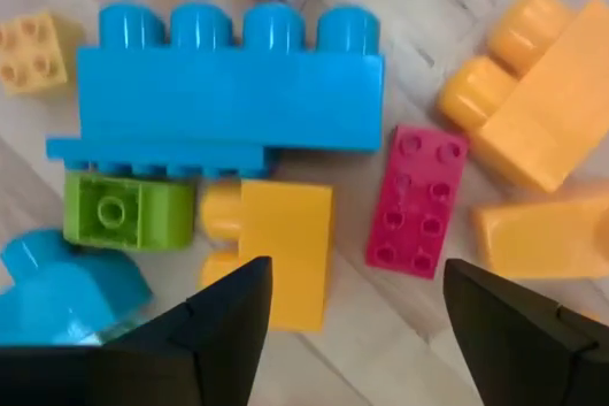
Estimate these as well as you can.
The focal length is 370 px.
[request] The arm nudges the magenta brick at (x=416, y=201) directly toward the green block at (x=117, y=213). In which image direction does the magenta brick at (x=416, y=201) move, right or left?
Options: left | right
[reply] left
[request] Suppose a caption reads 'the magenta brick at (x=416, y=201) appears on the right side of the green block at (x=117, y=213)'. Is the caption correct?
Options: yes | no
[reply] yes
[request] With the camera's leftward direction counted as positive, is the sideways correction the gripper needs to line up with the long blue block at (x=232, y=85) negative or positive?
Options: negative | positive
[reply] positive
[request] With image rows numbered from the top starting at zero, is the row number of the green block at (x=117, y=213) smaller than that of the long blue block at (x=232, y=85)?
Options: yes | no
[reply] no
